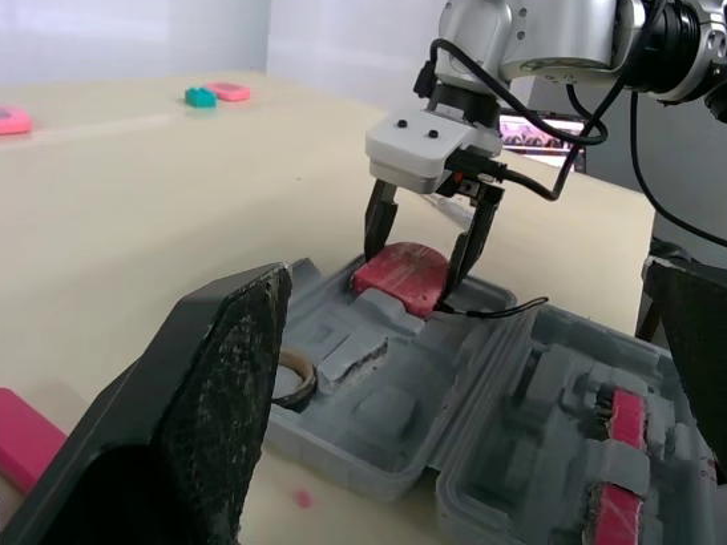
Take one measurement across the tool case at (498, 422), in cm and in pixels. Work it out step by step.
True size: about 19.8 cm
Edges: (318, 377), (713, 476)
Apparent size = sqrt((713 - 318)^2 + (476 - 377)^2) = 407 px
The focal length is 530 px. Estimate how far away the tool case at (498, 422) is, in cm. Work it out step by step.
Depth = focal length * true size / apparent size = 530 * 19.8 / 407 = 25.8 cm
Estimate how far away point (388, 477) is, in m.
0.224
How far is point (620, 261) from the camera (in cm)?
50.8
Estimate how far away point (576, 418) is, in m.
0.280
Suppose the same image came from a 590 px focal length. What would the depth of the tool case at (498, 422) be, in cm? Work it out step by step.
Depth = focal length * true size / apparent size = 590 * 19.8 / 407 = 28.7 cm
